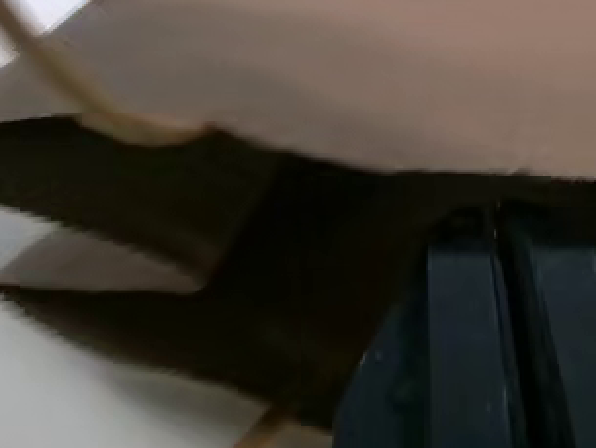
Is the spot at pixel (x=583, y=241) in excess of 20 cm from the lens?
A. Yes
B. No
B. No
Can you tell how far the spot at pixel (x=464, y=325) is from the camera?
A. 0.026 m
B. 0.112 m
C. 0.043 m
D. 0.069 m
D. 0.069 m
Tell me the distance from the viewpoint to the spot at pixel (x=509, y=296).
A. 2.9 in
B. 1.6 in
A. 2.9 in
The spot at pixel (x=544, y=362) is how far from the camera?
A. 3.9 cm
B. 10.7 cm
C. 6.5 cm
C. 6.5 cm
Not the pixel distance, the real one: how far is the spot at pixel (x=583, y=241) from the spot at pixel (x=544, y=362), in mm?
17 mm
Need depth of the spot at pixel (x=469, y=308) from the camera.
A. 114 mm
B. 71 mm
B. 71 mm
